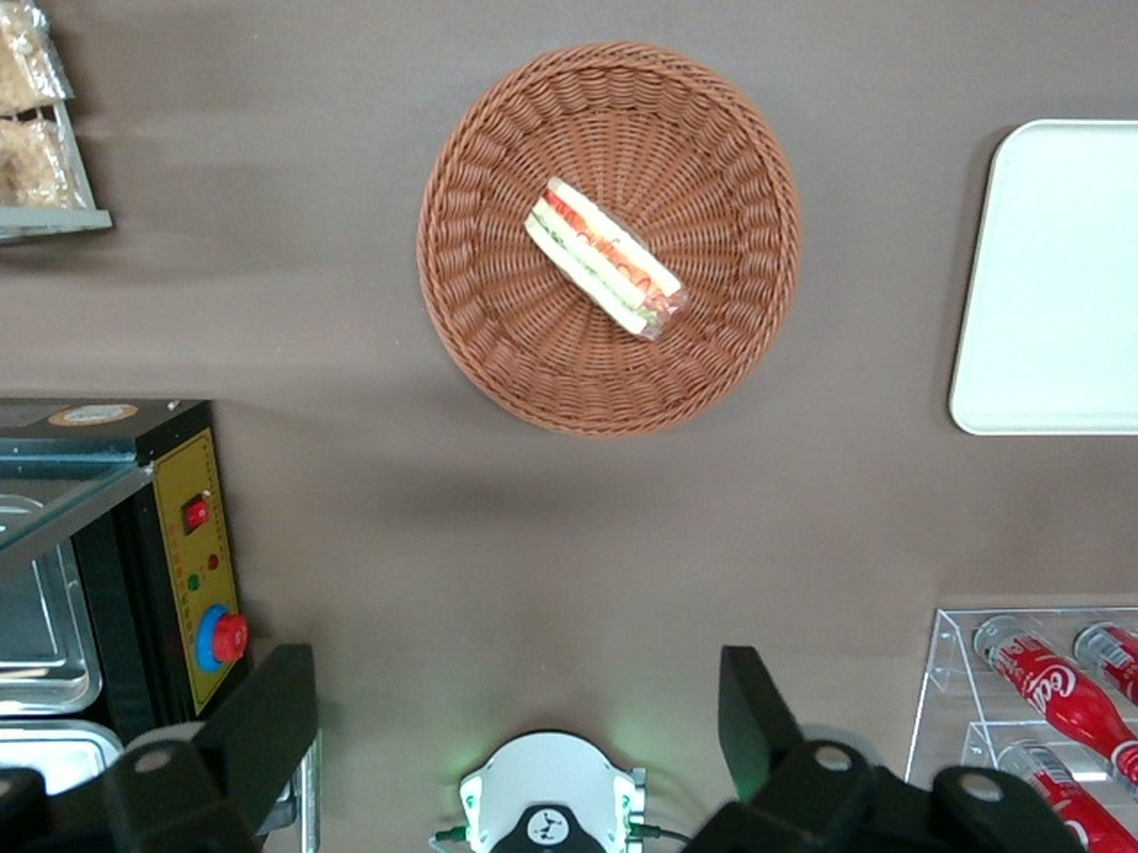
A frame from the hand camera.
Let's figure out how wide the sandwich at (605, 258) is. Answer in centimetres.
Approx. 5.1 centimetres
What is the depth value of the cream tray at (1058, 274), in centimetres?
Approx. 59.5 centimetres
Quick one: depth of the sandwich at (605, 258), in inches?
Approx. 19.4 inches
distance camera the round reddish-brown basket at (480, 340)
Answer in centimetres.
Approx. 56.6 centimetres
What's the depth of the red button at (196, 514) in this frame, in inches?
Approx. 22.6 inches
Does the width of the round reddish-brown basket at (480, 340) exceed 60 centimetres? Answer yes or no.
No
